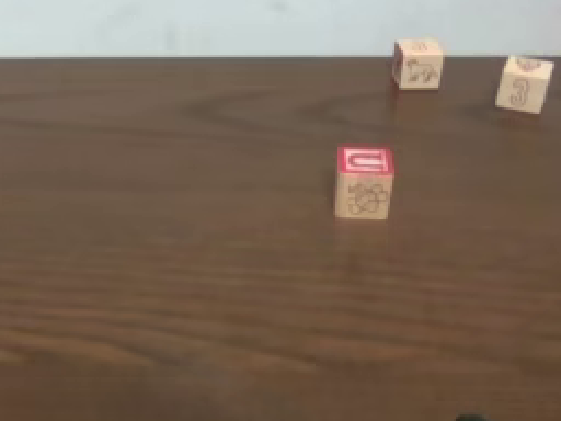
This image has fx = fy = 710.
The block located at (x=362, y=158) stays put; if you carried the small cream-white wooden ladybird cube located at (x=529, y=71) there, would you move it right or left across the image?
left

If the robot picked up the small cream-white wooden ladybird cube located at (x=529, y=71), which way would it have to carry it in the image to reach the block located at (x=362, y=158), down or up?
down

is the block located at (x=362, y=158) more than 60 millimeters across
no

